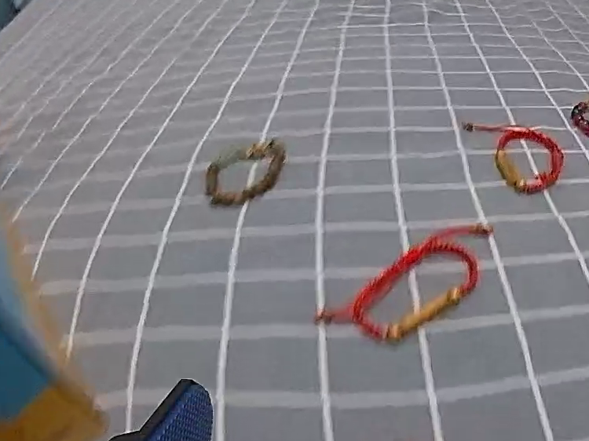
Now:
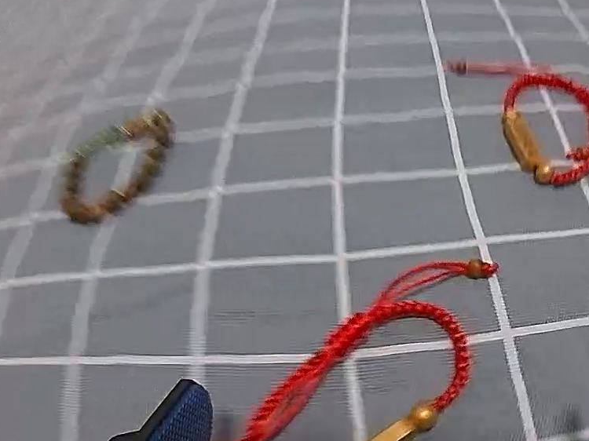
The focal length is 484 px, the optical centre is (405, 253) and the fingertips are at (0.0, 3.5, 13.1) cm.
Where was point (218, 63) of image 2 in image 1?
[306, 116]
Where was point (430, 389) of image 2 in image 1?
[457, 283]
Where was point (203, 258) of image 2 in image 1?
[318, 225]
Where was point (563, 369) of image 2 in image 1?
[531, 283]
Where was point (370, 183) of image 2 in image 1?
[416, 190]
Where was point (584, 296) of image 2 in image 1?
[544, 247]
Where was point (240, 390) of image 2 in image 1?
[348, 286]
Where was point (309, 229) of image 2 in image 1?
[382, 211]
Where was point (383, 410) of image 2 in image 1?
[430, 294]
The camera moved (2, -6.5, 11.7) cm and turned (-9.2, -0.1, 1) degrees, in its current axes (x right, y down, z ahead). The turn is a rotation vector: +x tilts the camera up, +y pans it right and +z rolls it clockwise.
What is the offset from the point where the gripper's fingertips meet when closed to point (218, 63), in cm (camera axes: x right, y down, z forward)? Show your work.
Match in image 1: (306, 116)
Lens distortion: too large to triangulate
Depth ≈ 24.1 cm
Right of the camera ≈ -10.4 cm
Down from the camera ≈ -10.6 cm
Offset = (right, down, depth) - fingertips = (-10.4, -10.6, 24.1) - (0.0, 3.5, 13.1) = (-10.4, -14.1, 11.0) cm
If I closed now, would that point be between the fingertips? no
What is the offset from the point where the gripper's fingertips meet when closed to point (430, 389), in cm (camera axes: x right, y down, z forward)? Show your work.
Match in image 1: (457, 283)
Lens distortion: small
With the camera's turn undone = (457, 283) rotated by (9.2, 0.1, -1) degrees = (458, 204)
Parallax in y = 204 - 389 = -185 px
Pixels from centre = 204 - 253 = -49 px
Depth = (focal length · move down - pixels from centre · move ahead) / parallax = (484 · (-6.5) - (-49) · 11.7) / (-185) = (-3146 - (-573.3)) / (-185) = -2572.7 / (-185) = 13.9 cm
Right of the camera = (x - centre x) · depth / focal length = (430 - 405) · 13.9 / 484 = 0.7 cm
Down from the camera = (y - centre y) · depth / focal length = (389 - 253) · 13.9 / 484 = 3.9 cm
Offset = (right, down, depth) - fingertips = (0.7, 3.9, 13.9) - (0.0, 3.5, 13.1) = (0.7, 0.4, 0.8) cm
If I closed now, would that point be between the fingertips? maybe
